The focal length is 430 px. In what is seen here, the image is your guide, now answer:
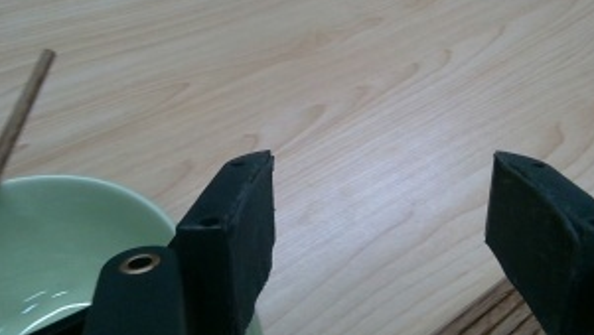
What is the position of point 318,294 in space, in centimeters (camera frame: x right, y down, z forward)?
(1.1, 6.3, 21.2)

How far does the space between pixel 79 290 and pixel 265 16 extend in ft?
0.764

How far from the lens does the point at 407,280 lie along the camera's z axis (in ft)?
0.707

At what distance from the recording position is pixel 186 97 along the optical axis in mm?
286

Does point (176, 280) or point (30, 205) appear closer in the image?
point (176, 280)

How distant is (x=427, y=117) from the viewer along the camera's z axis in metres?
0.280

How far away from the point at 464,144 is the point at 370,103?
68mm

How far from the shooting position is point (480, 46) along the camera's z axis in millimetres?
324

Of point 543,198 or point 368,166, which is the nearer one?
point 543,198

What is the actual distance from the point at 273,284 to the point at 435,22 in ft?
0.818

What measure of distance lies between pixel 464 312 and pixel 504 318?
1.9cm

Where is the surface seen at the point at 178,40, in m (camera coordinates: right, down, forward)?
(-0.085, -0.092, 0.318)

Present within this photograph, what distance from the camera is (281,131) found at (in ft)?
0.890

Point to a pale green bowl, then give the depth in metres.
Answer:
(48, 249), 0.183 metres

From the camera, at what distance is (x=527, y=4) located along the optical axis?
35.9cm

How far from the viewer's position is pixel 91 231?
7.07 inches

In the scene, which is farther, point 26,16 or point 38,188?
point 26,16

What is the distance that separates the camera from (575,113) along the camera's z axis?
0.933 ft
